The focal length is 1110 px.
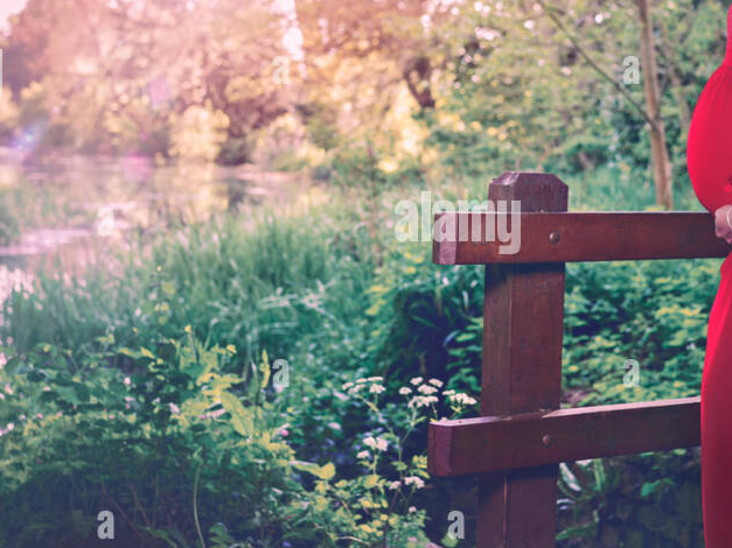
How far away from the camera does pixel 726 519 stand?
9.75 ft

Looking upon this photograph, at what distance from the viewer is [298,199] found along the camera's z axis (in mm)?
13011

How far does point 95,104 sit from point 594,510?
24950 mm

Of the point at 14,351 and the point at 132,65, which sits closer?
the point at 14,351

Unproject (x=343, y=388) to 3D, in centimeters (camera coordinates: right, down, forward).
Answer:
(-12, 66, 634)

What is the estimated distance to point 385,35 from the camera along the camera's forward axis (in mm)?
17138

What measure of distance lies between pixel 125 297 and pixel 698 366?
4.82 meters

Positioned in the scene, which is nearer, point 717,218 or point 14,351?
point 717,218

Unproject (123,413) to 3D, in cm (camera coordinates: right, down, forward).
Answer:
(-106, 62, 499)

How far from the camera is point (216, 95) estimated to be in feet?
78.6

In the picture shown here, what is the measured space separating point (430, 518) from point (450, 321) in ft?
4.94

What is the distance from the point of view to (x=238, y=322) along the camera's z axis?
8.25 meters

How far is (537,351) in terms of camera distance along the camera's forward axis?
10.1ft

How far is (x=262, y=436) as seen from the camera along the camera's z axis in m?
4.83

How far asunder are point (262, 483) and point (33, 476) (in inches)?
39.1

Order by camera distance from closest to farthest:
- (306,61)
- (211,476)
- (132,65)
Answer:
(211,476), (306,61), (132,65)

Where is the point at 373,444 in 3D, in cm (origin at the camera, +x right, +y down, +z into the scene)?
(3, 77, 500)

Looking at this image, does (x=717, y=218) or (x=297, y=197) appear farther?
(x=297, y=197)

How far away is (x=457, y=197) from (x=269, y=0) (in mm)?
10926

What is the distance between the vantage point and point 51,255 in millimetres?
14218

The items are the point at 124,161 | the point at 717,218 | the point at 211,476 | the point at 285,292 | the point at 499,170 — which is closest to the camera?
the point at 717,218

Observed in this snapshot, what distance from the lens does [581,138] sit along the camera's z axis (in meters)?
12.2

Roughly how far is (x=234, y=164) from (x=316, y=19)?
12936mm
